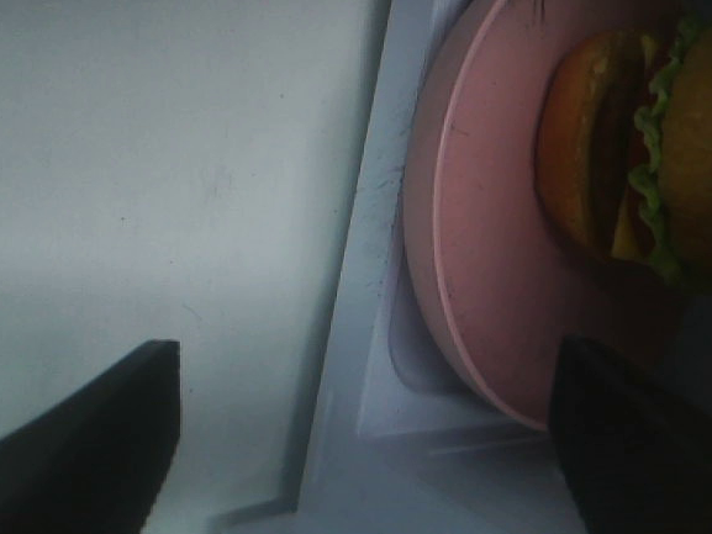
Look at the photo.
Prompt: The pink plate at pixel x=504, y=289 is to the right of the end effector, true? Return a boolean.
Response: true

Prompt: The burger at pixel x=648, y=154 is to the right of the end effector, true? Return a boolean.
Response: true

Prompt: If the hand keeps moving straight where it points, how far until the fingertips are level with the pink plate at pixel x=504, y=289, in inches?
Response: 6.2 inches

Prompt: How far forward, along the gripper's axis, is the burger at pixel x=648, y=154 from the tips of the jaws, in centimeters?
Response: 13.5 centimeters

